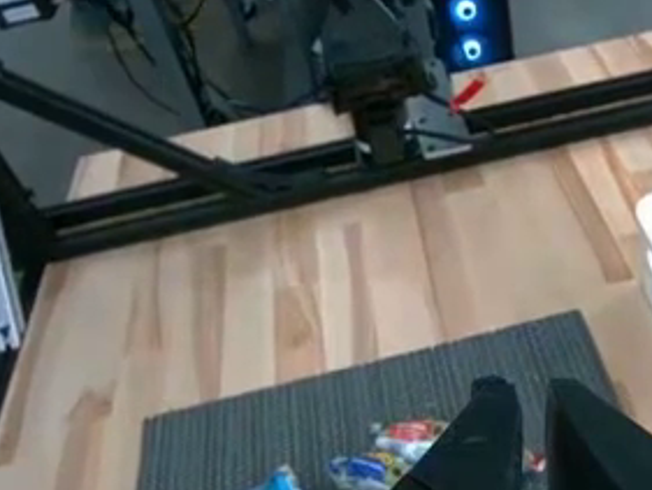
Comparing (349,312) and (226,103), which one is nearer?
(349,312)

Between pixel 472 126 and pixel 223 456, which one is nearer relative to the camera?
pixel 223 456

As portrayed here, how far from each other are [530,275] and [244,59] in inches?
92.38

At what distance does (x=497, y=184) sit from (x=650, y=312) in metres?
0.219

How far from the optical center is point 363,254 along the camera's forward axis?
70.6cm

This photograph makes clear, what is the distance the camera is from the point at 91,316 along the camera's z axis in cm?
73.7

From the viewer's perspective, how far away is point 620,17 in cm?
262.8

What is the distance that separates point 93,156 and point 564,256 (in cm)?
57.2

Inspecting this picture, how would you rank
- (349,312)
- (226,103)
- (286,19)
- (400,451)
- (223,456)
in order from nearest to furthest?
(400,451), (223,456), (349,312), (226,103), (286,19)

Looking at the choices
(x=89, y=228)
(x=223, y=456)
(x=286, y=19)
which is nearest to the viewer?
(x=223, y=456)

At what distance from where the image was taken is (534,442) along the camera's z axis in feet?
1.662

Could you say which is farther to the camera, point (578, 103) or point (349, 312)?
point (578, 103)

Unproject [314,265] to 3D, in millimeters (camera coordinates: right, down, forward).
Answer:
(-7, 20, 710)

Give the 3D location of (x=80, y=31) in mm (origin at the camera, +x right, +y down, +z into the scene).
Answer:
(-799, -711, 2774)

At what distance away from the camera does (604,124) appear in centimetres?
73.9

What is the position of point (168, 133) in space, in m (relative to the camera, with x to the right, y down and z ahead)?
(-0.371, -0.270, 1.977)

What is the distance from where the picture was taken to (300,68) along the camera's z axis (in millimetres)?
2692

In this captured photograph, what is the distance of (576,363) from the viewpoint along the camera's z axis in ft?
1.792

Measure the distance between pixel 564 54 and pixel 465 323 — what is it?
0.430 m

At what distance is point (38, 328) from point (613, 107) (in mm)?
597

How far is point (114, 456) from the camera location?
23.80 inches

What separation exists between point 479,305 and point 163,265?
317 millimetres

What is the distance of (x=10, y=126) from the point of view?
8.803 ft
